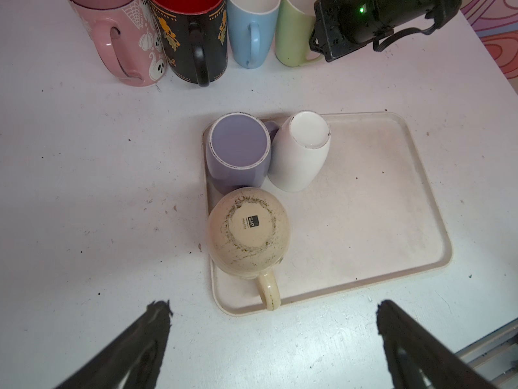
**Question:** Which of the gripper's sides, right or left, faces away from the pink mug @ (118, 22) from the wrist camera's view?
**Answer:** right

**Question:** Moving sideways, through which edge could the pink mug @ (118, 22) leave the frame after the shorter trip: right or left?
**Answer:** left

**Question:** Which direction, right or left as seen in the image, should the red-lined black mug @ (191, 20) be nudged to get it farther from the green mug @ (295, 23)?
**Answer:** left

